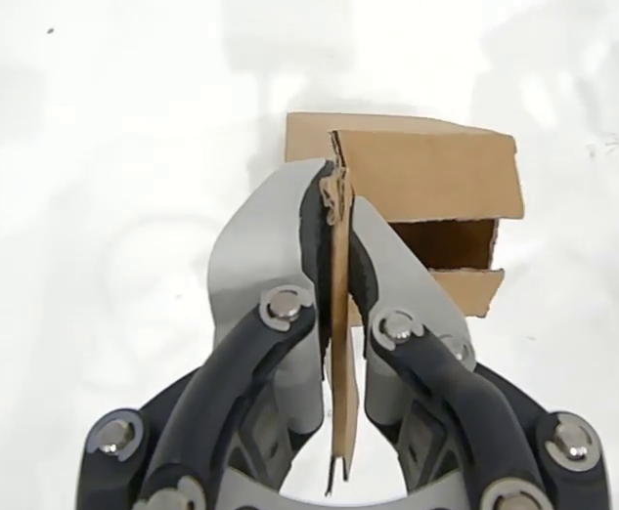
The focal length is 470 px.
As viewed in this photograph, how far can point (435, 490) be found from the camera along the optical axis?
65mm

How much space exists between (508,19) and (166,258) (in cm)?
23.3

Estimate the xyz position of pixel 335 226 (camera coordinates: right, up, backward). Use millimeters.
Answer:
(7, 7, -116)

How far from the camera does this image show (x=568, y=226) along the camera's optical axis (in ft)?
0.95

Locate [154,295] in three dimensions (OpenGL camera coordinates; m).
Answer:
(-0.084, -0.022, -0.265)

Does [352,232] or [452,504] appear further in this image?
[352,232]

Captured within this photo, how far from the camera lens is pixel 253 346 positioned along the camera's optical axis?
83 millimetres

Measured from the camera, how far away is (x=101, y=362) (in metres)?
0.27

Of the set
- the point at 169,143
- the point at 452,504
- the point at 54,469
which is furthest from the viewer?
the point at 54,469

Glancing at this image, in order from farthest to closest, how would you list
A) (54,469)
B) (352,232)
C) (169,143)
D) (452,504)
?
(54,469), (169,143), (352,232), (452,504)

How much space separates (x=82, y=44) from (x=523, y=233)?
26.8 cm

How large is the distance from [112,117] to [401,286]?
0.633 feet

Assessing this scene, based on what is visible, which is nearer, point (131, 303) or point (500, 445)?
point (500, 445)

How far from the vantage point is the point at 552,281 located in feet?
0.98

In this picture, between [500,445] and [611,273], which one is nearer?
[500,445]

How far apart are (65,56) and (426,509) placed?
9.59 inches

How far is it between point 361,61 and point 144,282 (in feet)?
0.55

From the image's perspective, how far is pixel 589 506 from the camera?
66mm

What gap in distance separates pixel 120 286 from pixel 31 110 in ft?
0.33

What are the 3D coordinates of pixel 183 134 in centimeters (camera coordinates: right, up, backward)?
(-6.5, 6.2, -24.1)

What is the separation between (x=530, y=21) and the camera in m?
0.25

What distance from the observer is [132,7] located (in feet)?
0.72

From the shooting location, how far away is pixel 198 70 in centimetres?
23.2
